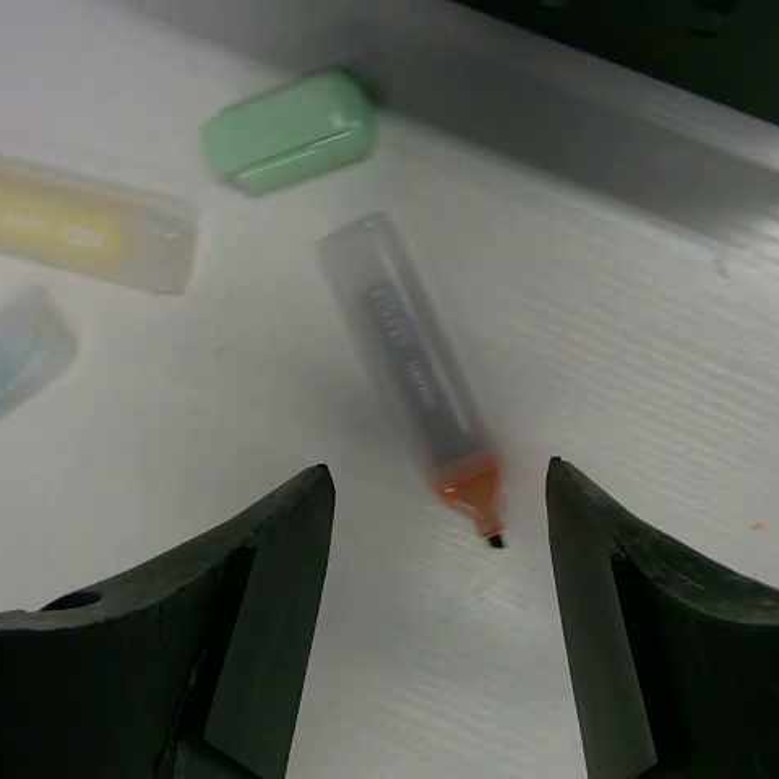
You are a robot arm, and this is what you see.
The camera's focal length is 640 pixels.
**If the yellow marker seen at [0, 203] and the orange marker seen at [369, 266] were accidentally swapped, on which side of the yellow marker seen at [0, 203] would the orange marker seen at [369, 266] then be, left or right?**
left

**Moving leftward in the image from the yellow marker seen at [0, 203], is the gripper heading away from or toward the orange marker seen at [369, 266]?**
away from

